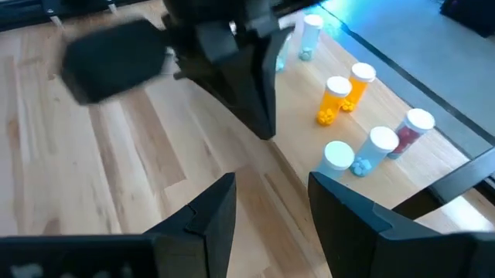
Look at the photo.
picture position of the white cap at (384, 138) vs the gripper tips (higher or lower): Higher
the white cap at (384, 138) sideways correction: Right: 11.1 cm
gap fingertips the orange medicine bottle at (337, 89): 19.1 cm
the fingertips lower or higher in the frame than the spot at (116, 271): Higher
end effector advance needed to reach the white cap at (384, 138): 12.2 cm
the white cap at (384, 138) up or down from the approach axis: Down
